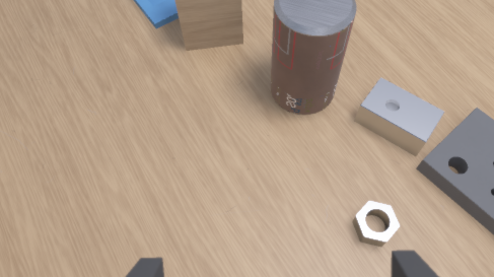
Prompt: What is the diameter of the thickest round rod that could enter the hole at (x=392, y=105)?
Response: 1.4 cm

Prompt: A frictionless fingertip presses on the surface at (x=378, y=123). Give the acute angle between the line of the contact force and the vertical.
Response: 90 degrees

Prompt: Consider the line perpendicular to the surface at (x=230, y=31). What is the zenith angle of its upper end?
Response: 90 degrees

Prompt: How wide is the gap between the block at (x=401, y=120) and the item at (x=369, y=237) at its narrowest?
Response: 6.6 cm

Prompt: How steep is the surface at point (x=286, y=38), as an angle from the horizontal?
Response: 90 degrees

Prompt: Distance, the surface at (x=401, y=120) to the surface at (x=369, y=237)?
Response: 11.4 cm

